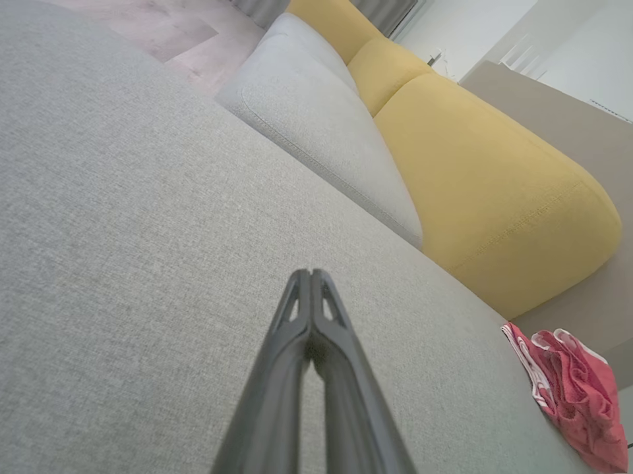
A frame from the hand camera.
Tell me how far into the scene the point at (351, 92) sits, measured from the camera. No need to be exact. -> ~1.39m
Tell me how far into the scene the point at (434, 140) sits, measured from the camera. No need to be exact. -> ~1.09m
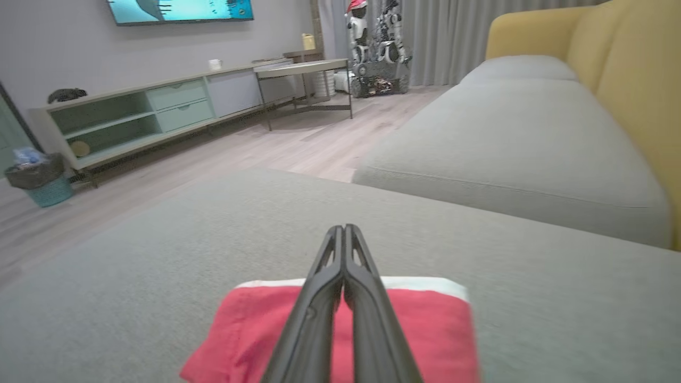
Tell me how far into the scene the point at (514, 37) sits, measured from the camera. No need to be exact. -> ~2.09m
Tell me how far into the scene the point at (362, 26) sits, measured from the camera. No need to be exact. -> ~3.15m
